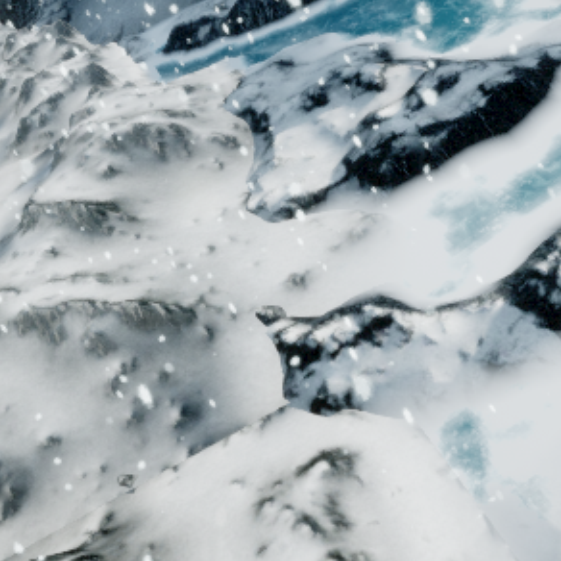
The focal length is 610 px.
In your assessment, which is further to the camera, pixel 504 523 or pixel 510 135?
pixel 510 135

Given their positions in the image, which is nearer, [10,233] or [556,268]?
[556,268]

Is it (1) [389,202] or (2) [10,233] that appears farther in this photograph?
(2) [10,233]

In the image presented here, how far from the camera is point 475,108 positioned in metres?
6.68

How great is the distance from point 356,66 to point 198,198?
2.89 metres

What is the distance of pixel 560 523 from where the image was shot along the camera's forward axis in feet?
13.2

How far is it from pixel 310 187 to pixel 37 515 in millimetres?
4484

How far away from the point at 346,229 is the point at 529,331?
2.48 m

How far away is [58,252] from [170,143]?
2436 millimetres

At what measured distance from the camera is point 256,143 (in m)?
8.88

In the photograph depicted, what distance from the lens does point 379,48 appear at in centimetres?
893

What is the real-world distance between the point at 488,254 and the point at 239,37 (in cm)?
800

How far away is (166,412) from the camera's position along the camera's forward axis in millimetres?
5801

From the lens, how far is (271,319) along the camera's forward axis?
6205mm

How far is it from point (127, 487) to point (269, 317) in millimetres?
2036

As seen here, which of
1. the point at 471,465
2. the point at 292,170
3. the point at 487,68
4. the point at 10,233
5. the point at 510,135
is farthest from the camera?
the point at 10,233

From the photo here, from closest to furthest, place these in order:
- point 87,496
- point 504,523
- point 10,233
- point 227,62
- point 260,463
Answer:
point 504,523
point 260,463
point 87,496
point 10,233
point 227,62

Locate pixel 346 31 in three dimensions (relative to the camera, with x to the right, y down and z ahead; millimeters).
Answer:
(1156, -4263, 10421)

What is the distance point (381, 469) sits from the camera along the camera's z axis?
471cm

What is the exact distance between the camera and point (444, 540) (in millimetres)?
4213

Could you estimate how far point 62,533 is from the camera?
5.34m

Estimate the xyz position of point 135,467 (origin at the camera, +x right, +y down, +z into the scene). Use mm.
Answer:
(-1279, 1667, 5559)

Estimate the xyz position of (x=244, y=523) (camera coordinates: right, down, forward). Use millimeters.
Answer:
(-251, 1790, 4577)
